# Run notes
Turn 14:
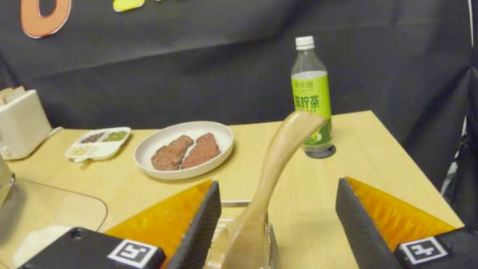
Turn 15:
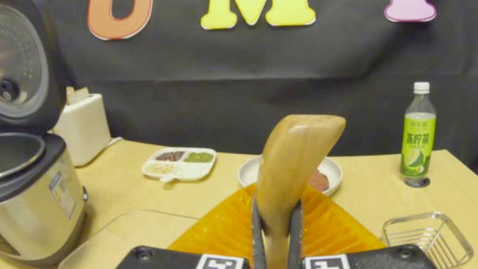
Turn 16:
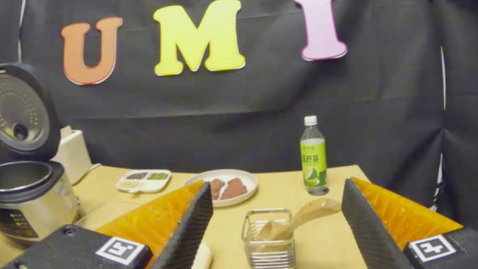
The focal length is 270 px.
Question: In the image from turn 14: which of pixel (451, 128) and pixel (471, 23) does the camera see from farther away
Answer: pixel (451, 128)

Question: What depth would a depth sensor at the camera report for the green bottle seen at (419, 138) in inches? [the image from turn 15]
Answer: 15.9 inches

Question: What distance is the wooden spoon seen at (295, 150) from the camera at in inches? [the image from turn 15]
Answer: 3.9 inches

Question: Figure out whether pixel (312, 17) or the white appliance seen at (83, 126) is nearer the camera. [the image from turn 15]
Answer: the white appliance seen at (83, 126)

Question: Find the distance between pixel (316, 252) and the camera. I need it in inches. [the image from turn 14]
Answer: 10.3 inches

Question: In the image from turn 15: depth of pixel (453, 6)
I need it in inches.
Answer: 20.1 inches

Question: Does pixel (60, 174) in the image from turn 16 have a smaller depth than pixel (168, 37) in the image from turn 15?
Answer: yes

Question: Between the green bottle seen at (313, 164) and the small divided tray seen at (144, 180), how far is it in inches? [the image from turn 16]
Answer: 20.1 inches

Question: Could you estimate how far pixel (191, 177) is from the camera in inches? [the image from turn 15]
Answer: 21.3 inches

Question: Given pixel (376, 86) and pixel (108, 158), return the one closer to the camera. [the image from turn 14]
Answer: pixel (108, 158)

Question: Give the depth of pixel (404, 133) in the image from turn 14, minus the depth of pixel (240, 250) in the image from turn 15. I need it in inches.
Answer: 25.8 inches

